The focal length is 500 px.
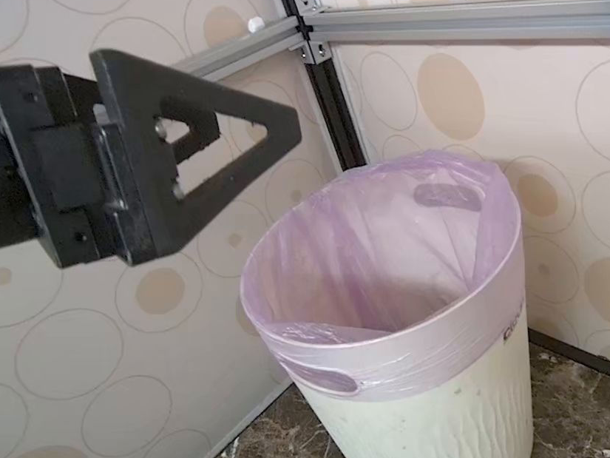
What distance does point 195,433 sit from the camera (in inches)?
30.68

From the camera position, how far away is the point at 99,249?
0.210 meters

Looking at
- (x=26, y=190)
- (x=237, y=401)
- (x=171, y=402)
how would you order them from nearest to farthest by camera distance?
(x=26, y=190) → (x=171, y=402) → (x=237, y=401)

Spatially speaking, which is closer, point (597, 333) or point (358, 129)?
point (597, 333)

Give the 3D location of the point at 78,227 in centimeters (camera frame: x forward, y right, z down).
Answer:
(20.6, -7.5, 0.0)

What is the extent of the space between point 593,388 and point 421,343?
0.361 m

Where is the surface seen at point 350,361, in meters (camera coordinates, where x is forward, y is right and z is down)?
(0.363, 0.035, 0.091)

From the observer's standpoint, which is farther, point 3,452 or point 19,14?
point 3,452

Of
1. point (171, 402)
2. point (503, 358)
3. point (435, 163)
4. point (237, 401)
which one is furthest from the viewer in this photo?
point (237, 401)

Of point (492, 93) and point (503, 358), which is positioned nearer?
point (503, 358)

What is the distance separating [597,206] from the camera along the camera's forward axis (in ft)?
1.647

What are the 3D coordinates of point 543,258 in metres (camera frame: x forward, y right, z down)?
(0.611, 0.319, 0.036)

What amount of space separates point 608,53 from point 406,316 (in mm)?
374

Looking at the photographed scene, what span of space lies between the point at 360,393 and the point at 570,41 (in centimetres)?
36.2

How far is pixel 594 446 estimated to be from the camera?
494 millimetres

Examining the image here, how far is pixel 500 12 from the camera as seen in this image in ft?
1.471

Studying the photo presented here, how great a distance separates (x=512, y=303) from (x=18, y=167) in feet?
1.068

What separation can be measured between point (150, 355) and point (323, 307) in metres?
0.266

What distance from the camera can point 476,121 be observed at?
0.589 metres

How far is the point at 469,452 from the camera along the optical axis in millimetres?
430

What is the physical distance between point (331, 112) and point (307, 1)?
144 millimetres

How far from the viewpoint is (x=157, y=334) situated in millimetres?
721

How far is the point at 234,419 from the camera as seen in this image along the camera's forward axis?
0.810 meters
